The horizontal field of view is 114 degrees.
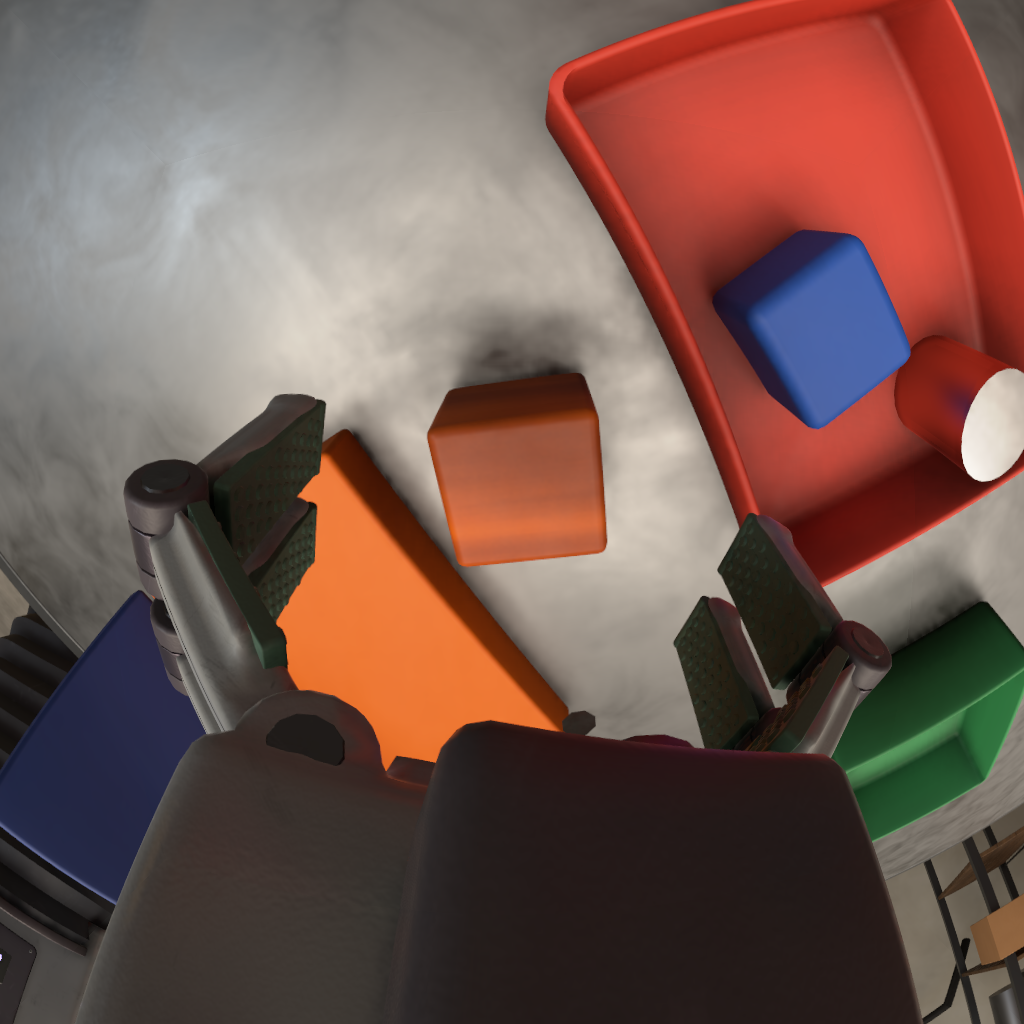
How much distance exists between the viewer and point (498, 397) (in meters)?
0.18

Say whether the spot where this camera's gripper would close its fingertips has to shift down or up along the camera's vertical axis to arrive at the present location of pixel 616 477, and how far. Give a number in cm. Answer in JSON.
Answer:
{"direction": "up", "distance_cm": 2.2}

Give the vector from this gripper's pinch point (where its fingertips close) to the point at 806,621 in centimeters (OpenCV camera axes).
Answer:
(6.0, 1.6, -4.1)

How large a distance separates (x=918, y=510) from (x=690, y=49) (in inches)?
8.44

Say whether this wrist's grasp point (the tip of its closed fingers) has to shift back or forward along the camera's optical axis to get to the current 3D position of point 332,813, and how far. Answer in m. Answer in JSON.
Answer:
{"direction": "back", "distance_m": 0.098}

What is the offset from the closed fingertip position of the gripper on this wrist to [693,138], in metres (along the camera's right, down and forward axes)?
(0.065, -0.146, 0.012)

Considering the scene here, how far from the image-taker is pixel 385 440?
22.2cm

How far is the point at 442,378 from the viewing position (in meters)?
0.21

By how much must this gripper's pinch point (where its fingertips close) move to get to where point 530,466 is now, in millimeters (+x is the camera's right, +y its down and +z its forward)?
(3, -22, 35)

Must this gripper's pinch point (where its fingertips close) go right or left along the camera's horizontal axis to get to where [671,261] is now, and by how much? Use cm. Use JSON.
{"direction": "right", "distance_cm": 5.8}

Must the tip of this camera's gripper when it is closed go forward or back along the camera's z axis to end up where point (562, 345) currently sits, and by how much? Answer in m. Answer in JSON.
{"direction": "forward", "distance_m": 0.062}

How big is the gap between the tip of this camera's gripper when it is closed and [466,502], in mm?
48

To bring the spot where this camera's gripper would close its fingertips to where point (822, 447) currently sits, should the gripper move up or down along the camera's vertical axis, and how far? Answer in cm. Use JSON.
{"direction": "up", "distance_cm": 3.7}

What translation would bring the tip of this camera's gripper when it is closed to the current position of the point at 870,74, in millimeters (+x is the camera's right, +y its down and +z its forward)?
(146, -189, -17)

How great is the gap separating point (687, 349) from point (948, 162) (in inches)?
6.74

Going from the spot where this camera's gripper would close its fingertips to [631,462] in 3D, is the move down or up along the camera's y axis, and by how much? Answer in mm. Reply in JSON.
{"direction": "up", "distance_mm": 29}

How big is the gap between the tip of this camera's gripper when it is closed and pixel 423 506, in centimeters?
11.3

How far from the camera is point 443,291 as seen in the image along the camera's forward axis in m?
0.19

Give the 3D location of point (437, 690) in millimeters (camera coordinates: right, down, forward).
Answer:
(-40, 96, 263)

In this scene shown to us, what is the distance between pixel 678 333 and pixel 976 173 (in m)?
0.17
